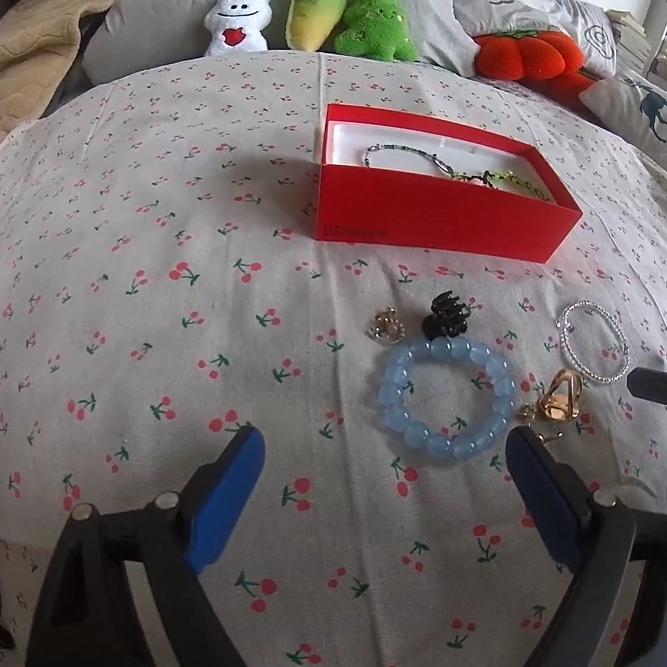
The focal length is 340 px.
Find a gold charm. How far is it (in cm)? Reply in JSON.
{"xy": [386, 329], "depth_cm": 17.0}
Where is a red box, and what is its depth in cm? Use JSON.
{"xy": [386, 207], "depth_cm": 18.2}
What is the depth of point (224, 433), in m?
0.123
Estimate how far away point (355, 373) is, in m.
0.152
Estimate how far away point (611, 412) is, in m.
0.167
